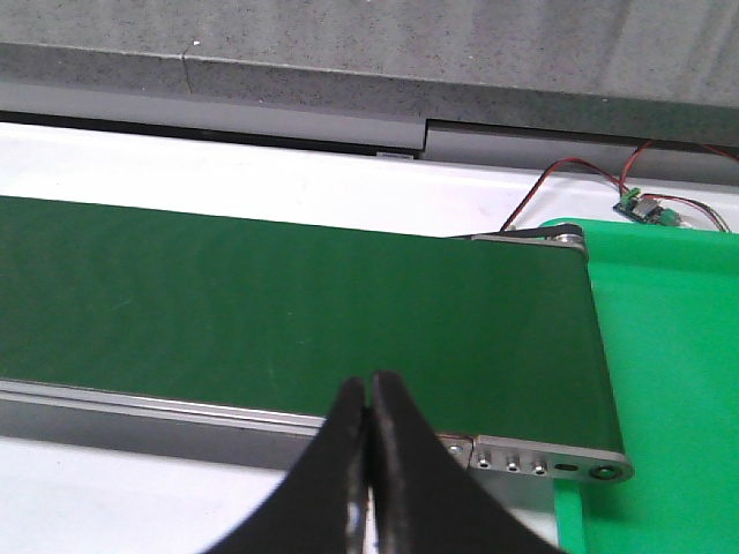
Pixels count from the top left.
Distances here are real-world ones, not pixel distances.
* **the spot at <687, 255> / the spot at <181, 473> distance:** 41.7 centimeters
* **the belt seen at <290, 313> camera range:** 35.2 centimeters
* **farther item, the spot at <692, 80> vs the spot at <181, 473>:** the spot at <692, 80>
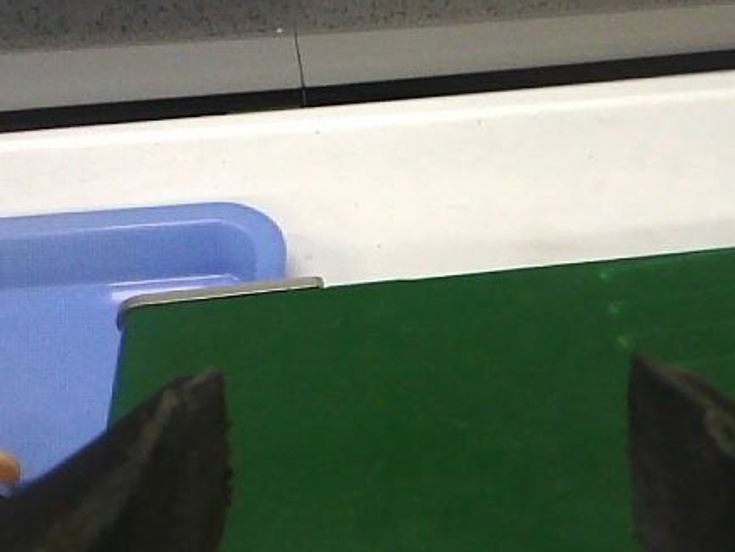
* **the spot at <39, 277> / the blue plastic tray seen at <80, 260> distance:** 2.3 centimeters
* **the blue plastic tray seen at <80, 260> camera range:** 41.6 centimeters
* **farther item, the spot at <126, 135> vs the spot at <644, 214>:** the spot at <126, 135>
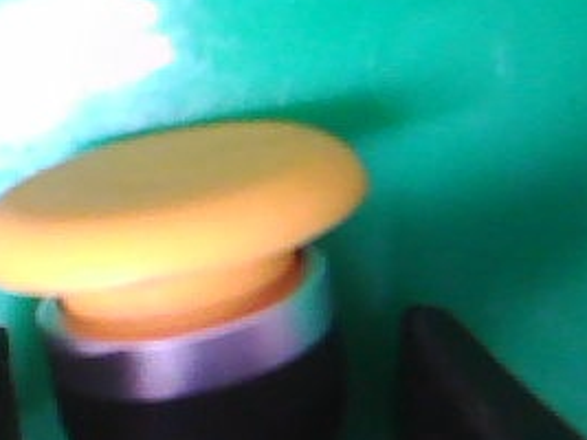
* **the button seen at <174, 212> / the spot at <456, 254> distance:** 4.4 centimeters
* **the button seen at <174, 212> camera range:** 9.7 centimeters
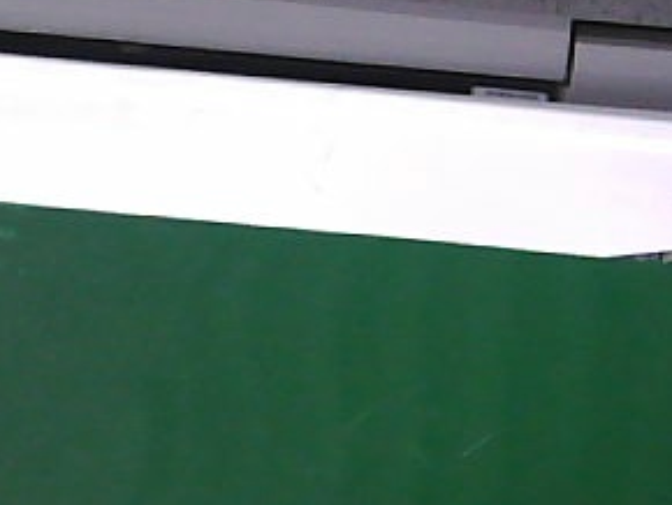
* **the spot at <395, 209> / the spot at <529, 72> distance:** 11.7 centimeters
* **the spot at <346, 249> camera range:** 40.5 centimeters
